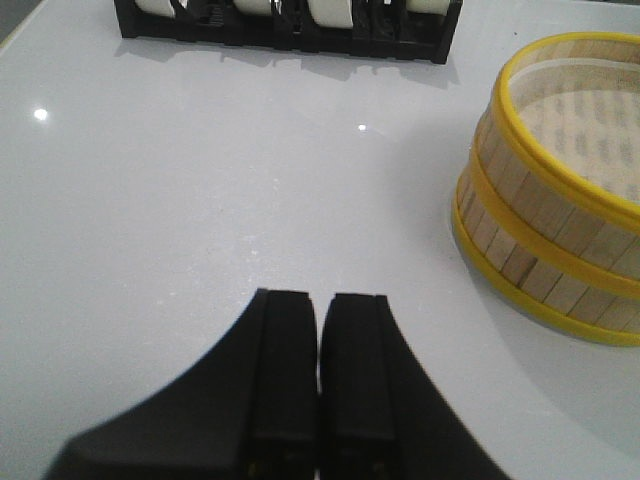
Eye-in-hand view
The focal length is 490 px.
Quick one: depth of the spot at (x=133, y=289)? Use centimetres.
36.1
Depth ordering question: the spot at (x=211, y=228) in front of the spot at (x=524, y=134) relative to the camera? Answer yes or no.
No.
How far is the spot at (x=153, y=375) from where the picture was taken? Use centimetres.
31.9
Is the spot at (x=232, y=237) more than 31 cm from where the picture was taken? Answer yes or no.
Yes.
Depth of the spot at (x=238, y=261) from the viewer? Use centimetres.
38.5
If I'm looking through this camera, how far away is the spot at (x=268, y=453)? Use centimetres.
7.4
